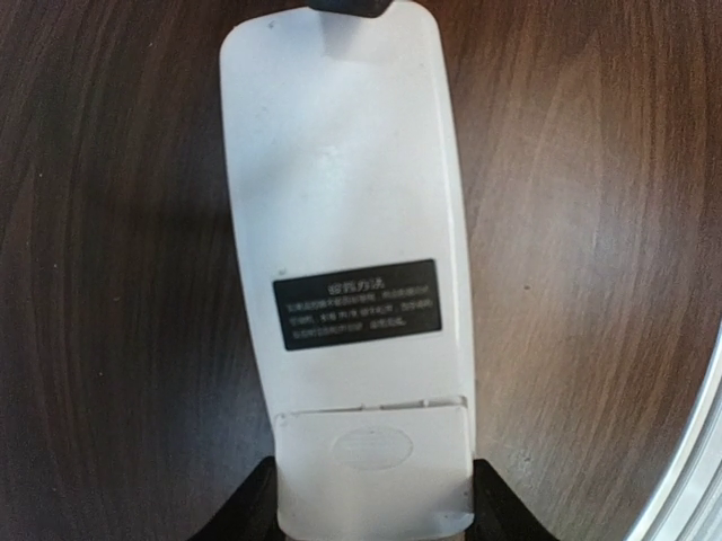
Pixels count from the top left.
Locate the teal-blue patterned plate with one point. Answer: I can't spot any teal-blue patterned plate.
Give the pixel coordinates of a remote control. Answer: (x=344, y=203)
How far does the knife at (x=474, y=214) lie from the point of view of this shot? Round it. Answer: I'd need a view that shows the knife, and this one doesn't.
Where in the image do you see a black label, and how far from the camera (in mm)? Answer: (x=357, y=304), 84 millimetres
Depth reading at the surface at (x=371, y=64)? Roughly is fine. Answer: approximately 76 millimetres
